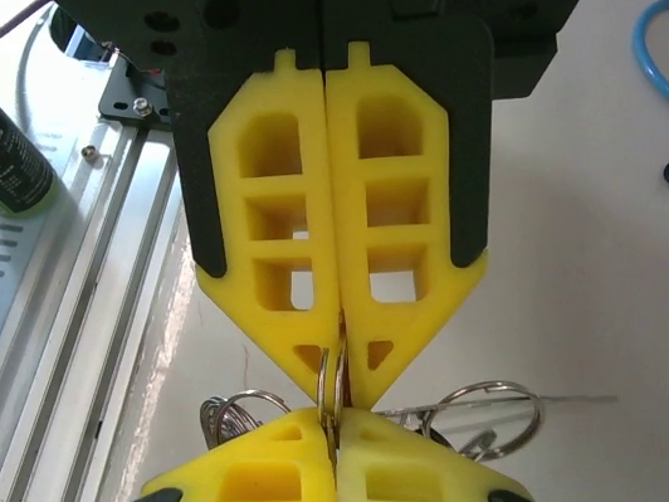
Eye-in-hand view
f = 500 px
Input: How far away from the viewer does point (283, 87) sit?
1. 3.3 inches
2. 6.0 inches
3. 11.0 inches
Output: 1.
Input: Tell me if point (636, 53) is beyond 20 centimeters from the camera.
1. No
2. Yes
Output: 2.
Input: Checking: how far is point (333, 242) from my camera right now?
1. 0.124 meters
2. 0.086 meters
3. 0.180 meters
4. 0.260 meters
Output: 2.
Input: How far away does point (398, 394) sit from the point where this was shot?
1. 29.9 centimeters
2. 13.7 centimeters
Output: 1.
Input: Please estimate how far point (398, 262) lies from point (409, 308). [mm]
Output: 10 millimeters
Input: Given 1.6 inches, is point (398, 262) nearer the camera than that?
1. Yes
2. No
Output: 2.
